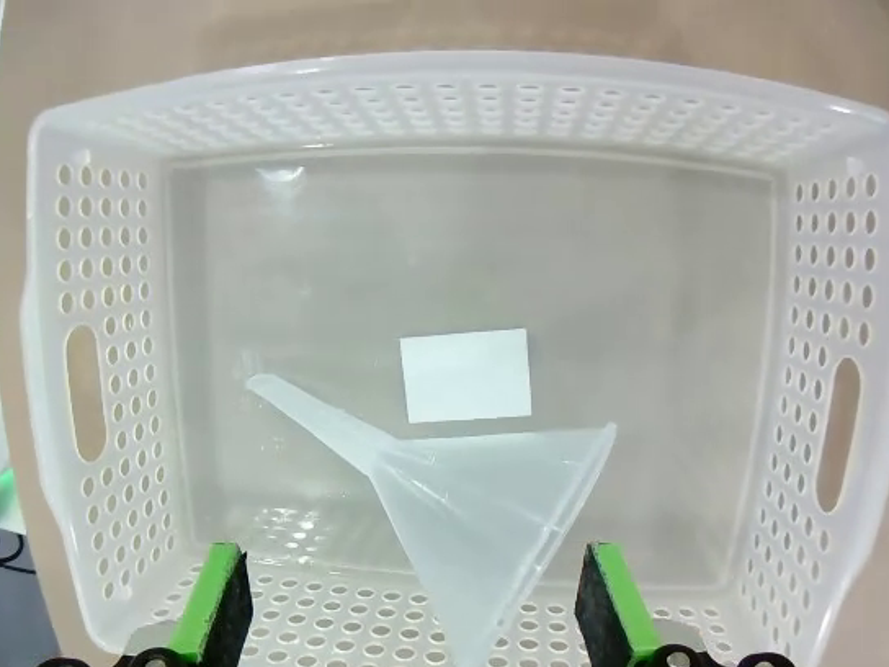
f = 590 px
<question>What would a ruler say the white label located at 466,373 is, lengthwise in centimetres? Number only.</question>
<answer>5.1</answer>
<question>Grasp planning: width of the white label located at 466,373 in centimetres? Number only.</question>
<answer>3.5</answer>
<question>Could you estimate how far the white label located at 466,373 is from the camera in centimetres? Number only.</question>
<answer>23.6</answer>
